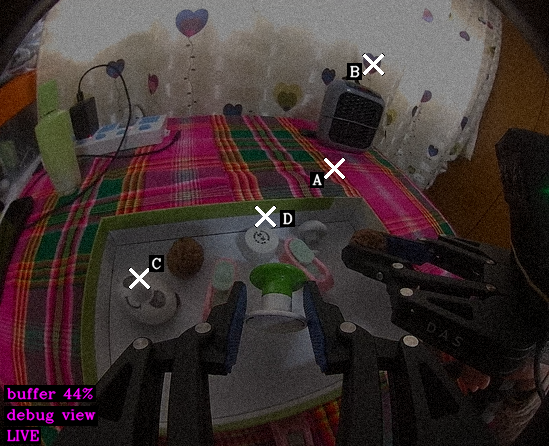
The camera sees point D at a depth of 178 mm.
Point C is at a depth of 116 mm.
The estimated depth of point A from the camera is 303 mm.
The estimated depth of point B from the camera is 384 mm.
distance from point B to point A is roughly 405 mm
